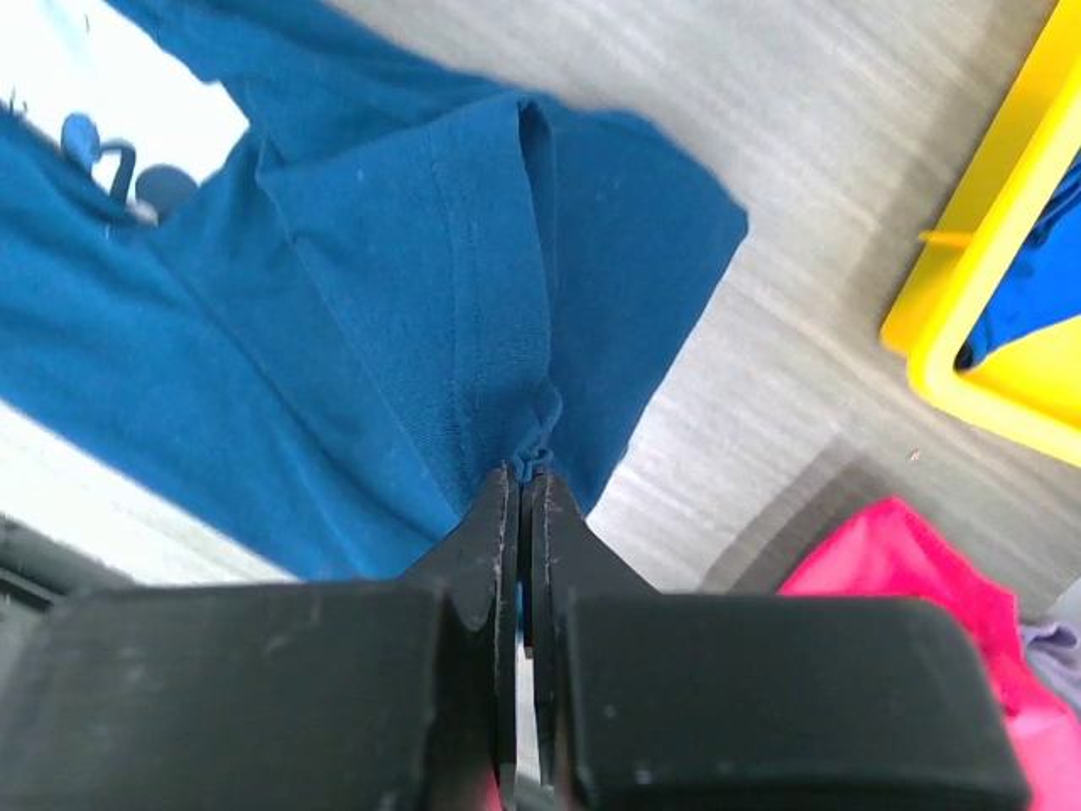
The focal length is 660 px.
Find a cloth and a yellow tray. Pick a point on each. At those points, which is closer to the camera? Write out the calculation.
Cloth: pixel (436, 277), depth ~ 18.6 cm
Yellow tray: pixel (997, 181), depth ~ 26.6 cm
Compare the depths: 18.6 < 26.6
Answer: cloth
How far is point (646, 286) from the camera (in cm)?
27.6
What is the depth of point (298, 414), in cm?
29.6
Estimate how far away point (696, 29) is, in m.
0.272
